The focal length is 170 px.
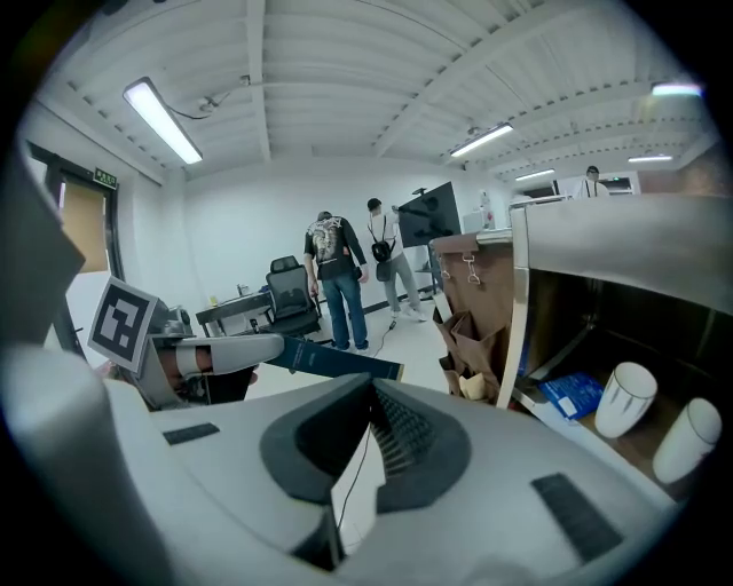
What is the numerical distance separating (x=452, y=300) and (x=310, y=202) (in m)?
2.50

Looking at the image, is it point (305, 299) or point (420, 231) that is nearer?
point (305, 299)

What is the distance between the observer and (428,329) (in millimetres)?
1947

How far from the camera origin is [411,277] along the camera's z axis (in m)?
2.19

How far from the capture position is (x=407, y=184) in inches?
107.74

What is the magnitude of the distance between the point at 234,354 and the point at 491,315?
400 mm

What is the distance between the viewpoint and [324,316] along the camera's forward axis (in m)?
2.10

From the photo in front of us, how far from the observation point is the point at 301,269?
6.645 ft

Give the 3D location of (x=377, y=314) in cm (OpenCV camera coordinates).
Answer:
(13.5, 35.8, 262.5)

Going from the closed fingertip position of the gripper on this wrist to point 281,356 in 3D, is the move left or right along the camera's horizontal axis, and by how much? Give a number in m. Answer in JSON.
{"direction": "left", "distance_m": 0.082}

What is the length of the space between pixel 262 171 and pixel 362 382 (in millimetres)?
3009

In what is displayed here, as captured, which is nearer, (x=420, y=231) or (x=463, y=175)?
(x=420, y=231)

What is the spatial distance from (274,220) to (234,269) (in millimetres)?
880

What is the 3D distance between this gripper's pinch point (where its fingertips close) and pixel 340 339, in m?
1.71

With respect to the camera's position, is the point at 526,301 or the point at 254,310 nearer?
the point at 526,301

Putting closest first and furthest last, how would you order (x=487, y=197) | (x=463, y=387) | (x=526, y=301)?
(x=526, y=301)
(x=463, y=387)
(x=487, y=197)

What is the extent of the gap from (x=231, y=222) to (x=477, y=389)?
2918mm

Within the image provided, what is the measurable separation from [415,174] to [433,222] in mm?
1468

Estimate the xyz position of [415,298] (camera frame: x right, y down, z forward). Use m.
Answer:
(0.608, 0.094, 2.205)

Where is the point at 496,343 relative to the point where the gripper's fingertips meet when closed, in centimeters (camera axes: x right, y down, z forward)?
(24.4, 4.5, 16.3)

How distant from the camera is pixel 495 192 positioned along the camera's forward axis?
352.4cm

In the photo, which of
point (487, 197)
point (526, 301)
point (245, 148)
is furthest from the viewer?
point (487, 197)

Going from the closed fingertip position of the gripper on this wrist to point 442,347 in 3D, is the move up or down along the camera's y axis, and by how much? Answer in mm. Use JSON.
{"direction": "down", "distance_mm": 503}

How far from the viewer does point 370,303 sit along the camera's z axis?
2.73m

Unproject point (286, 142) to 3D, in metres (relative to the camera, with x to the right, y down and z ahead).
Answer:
(-1.159, -2.111, 1.856)

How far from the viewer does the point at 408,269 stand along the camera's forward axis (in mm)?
2186

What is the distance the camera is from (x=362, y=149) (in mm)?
2414
